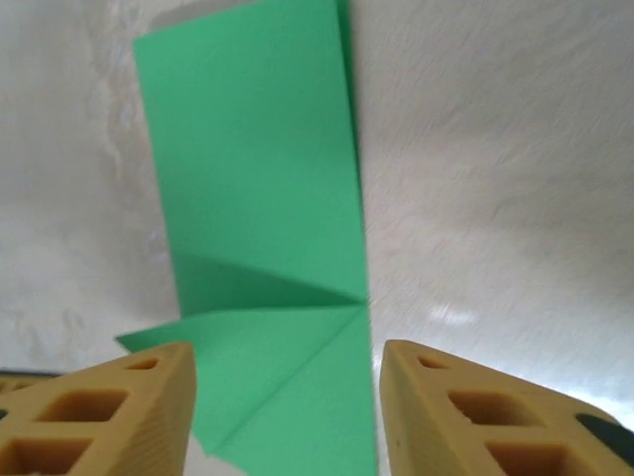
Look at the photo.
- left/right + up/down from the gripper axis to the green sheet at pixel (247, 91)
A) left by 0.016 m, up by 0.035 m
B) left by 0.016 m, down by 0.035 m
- A
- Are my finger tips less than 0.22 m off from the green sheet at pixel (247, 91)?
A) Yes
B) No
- A
